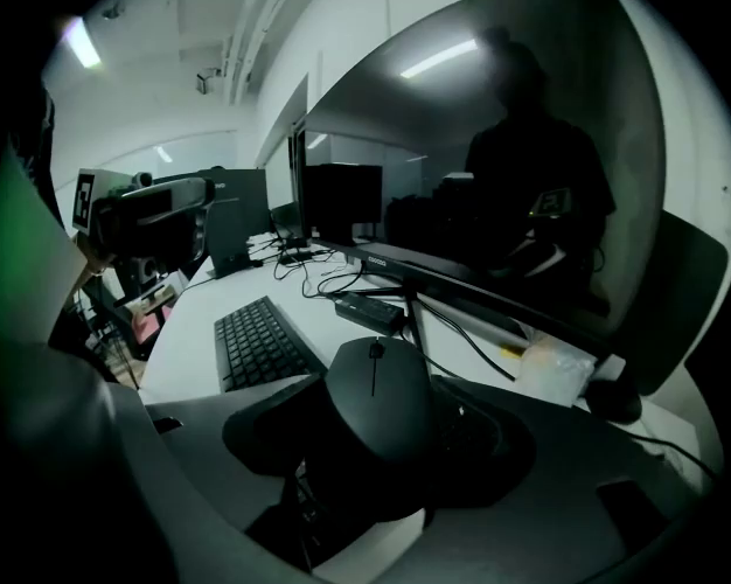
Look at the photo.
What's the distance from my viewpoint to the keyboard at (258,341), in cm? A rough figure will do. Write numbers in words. twenty-five centimetres
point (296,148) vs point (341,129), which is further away point (296,148)
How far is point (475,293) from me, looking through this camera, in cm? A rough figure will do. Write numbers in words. sixteen centimetres
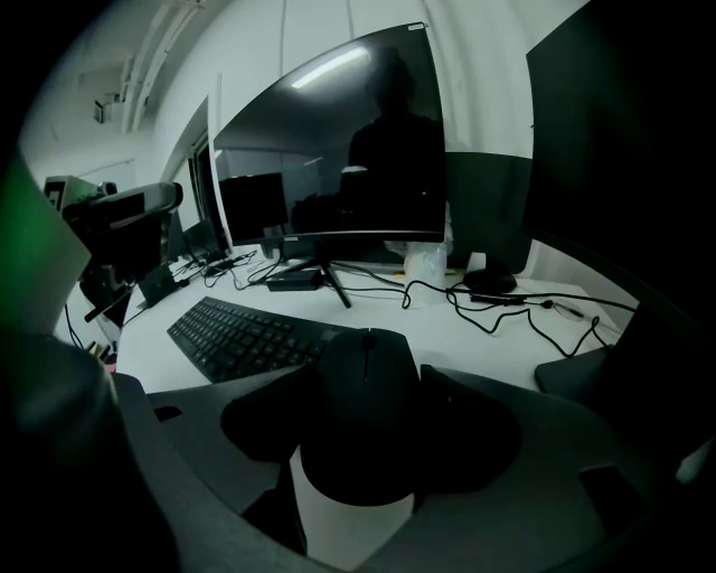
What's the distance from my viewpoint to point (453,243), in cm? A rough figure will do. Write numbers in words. thirty-three centimetres
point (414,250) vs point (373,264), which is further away point (373,264)
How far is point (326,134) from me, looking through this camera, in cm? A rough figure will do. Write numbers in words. twenty-two centimetres
